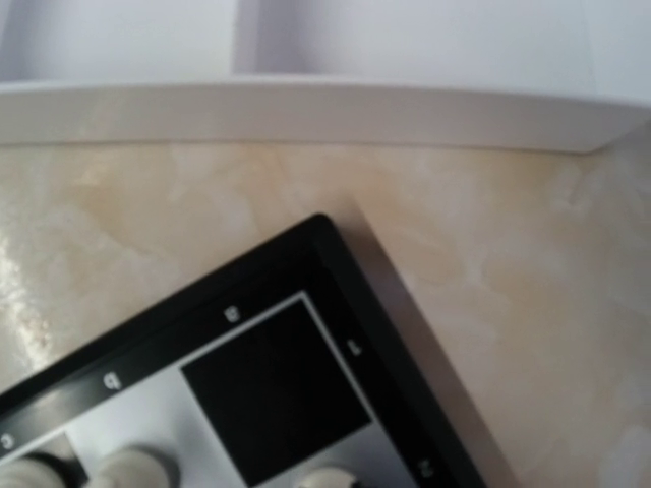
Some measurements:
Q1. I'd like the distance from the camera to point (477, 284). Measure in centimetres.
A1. 13.1 centimeters

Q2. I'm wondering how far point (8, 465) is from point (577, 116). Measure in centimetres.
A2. 15.3 centimeters

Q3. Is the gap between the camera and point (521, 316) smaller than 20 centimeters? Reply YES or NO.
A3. YES

